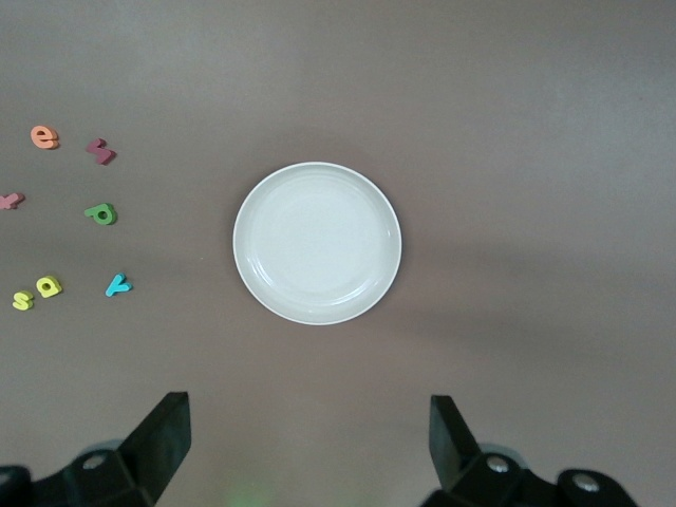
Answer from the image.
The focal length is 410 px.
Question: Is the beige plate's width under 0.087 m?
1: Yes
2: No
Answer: 2

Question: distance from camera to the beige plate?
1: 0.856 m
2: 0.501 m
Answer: 2

